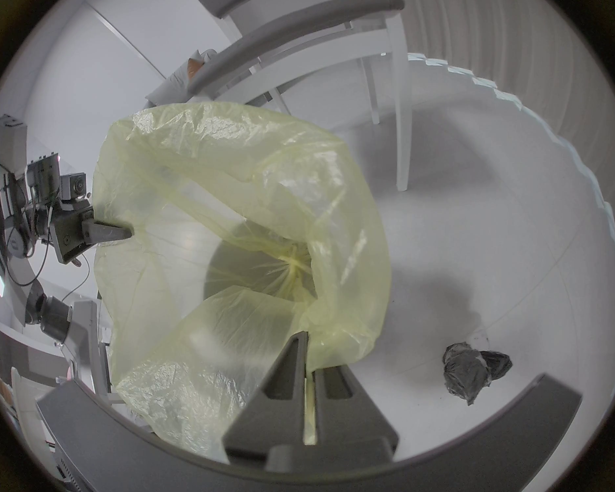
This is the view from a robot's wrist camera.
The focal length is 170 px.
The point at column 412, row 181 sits 431 mm from the camera.
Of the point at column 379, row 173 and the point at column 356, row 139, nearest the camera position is the point at column 379, row 173.
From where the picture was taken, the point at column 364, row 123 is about 604 mm away.
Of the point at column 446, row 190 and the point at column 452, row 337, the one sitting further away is the point at column 446, row 190.
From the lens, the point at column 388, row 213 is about 429 mm away.
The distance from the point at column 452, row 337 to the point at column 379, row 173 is 484 mm.
